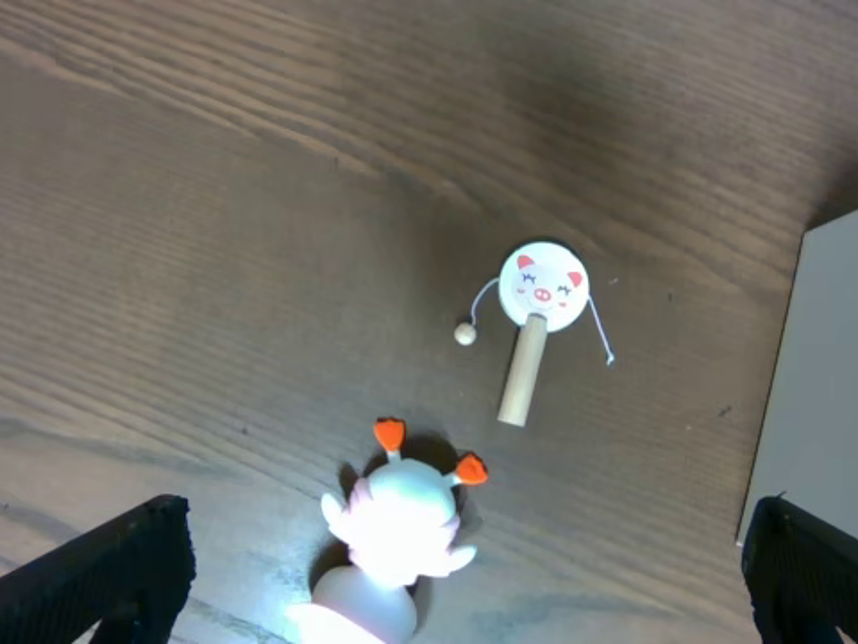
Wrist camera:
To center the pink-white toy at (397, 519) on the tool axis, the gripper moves 3 centimetres left and 13 centimetres down.
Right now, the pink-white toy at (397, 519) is 18 centimetres from the gripper tips.
